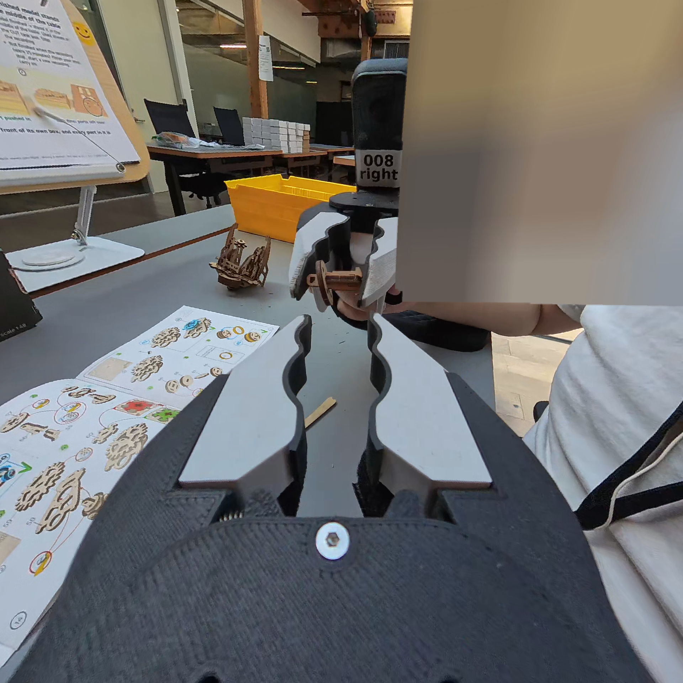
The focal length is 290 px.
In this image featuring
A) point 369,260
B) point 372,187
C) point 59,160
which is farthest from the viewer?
point 59,160

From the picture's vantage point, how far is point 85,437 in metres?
0.209

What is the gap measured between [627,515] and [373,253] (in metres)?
0.207

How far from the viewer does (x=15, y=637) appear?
13.9 cm

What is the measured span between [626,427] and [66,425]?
1.279 feet

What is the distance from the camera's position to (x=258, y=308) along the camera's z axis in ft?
1.337

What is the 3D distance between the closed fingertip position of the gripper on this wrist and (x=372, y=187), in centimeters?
15.9

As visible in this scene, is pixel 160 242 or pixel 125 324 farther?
pixel 160 242

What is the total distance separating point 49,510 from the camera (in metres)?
0.176

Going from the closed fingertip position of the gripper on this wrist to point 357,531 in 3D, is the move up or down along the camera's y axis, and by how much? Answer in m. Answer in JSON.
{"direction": "down", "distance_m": 0.048}

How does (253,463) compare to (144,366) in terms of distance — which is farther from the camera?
(144,366)

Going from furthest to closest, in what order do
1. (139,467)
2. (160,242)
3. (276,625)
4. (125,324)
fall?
1. (160,242)
2. (125,324)
3. (139,467)
4. (276,625)

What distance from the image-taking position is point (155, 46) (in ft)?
12.500

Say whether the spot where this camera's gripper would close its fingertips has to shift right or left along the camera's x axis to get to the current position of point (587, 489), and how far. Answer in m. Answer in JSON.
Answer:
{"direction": "right", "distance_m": 0.166}

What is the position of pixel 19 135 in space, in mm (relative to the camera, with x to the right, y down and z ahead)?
(-390, -250, 347)

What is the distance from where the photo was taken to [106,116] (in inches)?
16.84

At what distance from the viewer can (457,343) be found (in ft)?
1.179

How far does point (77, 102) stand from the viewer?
39.8 cm

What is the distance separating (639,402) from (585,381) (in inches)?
1.69

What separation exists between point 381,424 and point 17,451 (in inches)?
10.68

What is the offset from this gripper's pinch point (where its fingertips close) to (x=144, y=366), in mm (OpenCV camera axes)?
(-199, 40, 137)

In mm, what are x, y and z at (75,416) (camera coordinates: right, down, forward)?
(-207, 58, 223)

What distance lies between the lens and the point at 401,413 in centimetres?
7.9

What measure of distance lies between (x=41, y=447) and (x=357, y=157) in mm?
320

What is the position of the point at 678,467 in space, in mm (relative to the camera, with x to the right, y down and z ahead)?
(180, 67, 153)

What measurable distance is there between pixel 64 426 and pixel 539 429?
1.325ft
